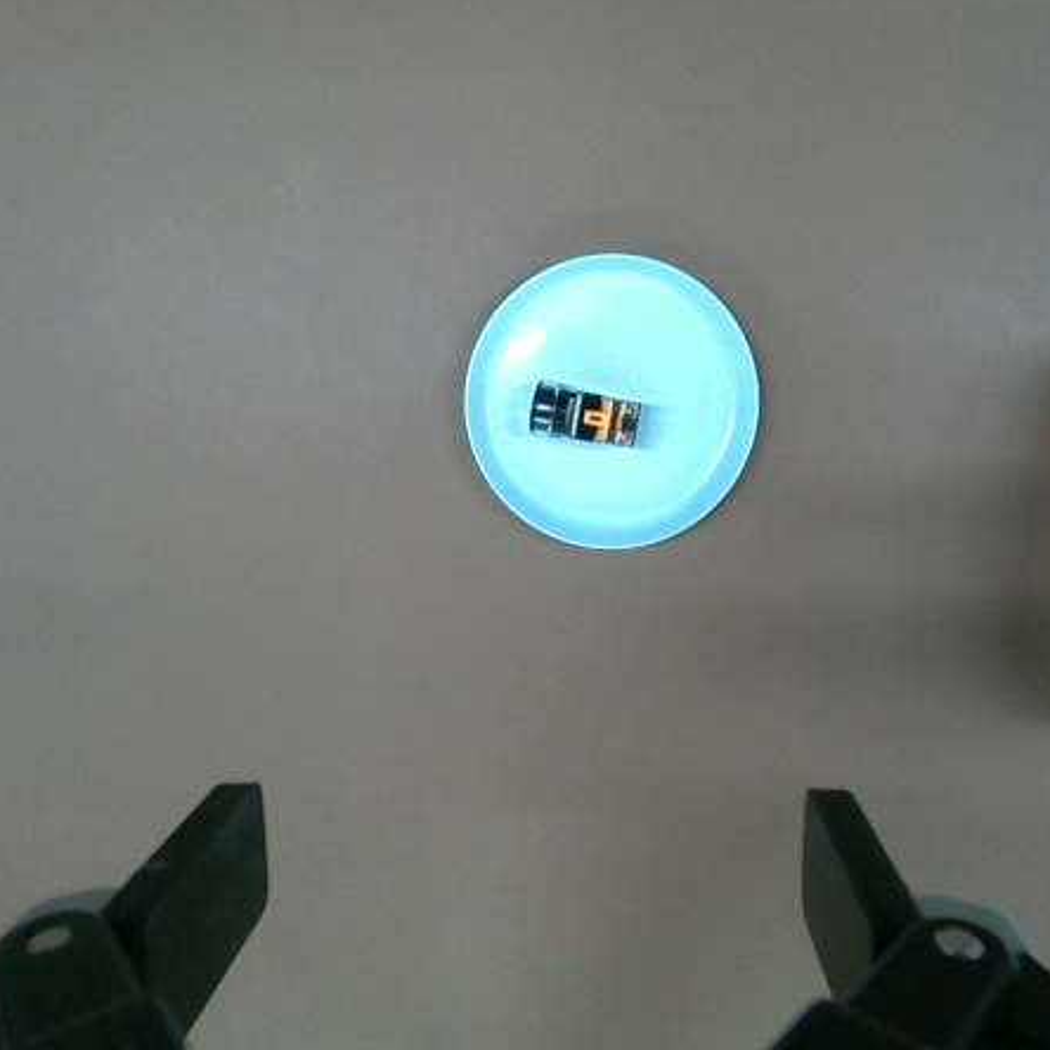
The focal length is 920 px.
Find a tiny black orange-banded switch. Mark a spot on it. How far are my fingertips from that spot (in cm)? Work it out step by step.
Where the fingertips would meet: pixel (534, 838), depth ≈ 16.4 cm
Tiny black orange-banded switch: pixel (566, 412), depth ≈ 56.5 cm
Forward = object depth - fingertip depth = 56.5 - 16.4 = 40.1 cm
Right of the fingertips ≈ -0.5 cm
Down from the fingertips ≈ -11.1 cm
Total distance = √(forward² + right² + down²) = √(40.1² + (-0.5)² + (-11.1)²) = 41.6 cm
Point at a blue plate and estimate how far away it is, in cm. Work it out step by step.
Location: (623, 327)
Edge pixels: (612, 256), (612, 547)
Apparent size = 547 - 256 = 291 px
Actual size ≈ 18.5 cm
Depth = focal length × actual size / apparent size = 920 × 18.5 / 291 = 58.5 cm
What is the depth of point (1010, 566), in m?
0.602
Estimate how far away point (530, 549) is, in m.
0.610
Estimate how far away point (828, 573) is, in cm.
60.6
